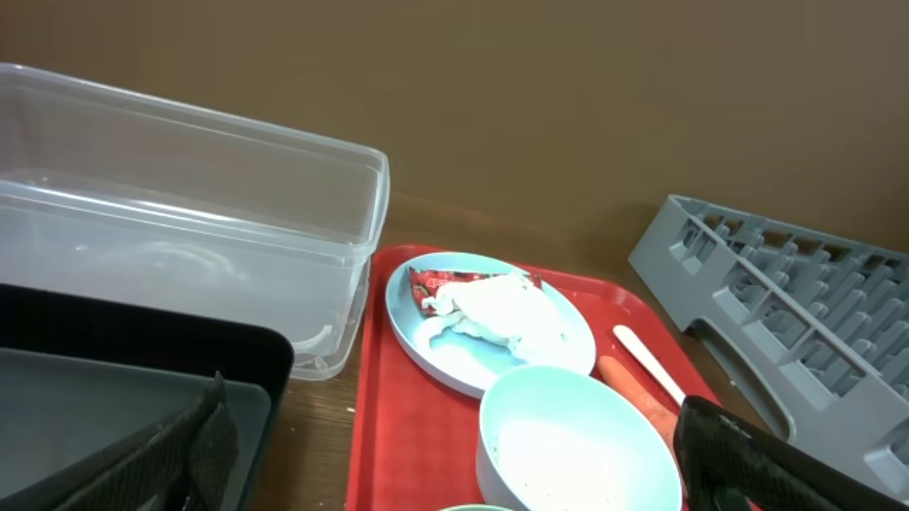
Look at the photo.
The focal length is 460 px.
Does the hand show up to the right of the red wrapper at (432, 281) in the frame? Reply YES or NO.

YES

Would the gripper fingertips overshoot the pale bowl at (577, 447) given a forward move of 69 millimeters? Reply YES or NO.

NO

Please state whether the red wrapper at (432, 281) is down or up from the pale bowl at (577, 447) in the image frame.

Up

For a robot that picked up the pale bowl at (577, 447), which way would it carry it to reach the red wrapper at (432, 281), left or right in the frame?

Left

